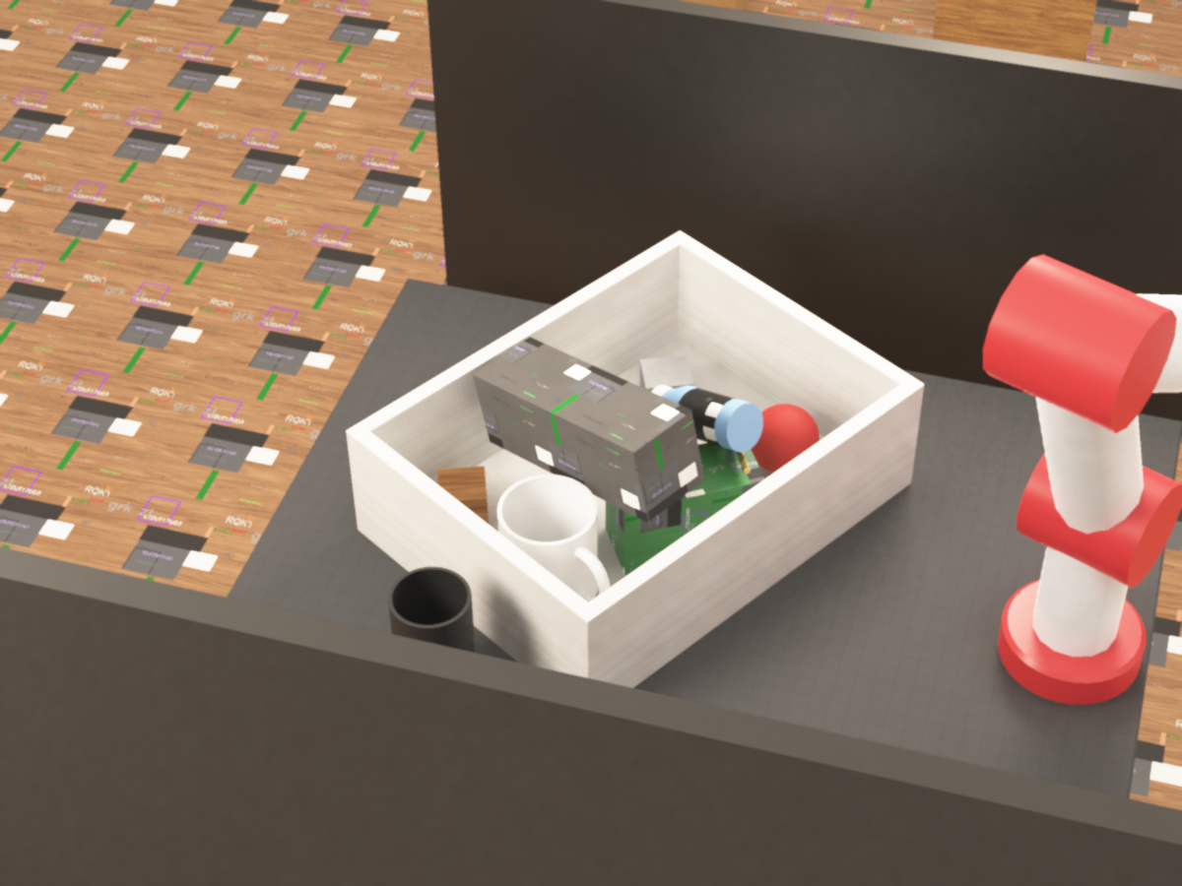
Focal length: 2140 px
### Edge to edge, how wide is the box located at <590, 427>? In m, please.
~0.10 meters

### Report the longest visible dimension of the box located at <590, 427>. In m, please.
~0.22 meters

### Along the viewing direction, how far away is the bottle located at <718, 416>? In m, please.
~1.81 meters

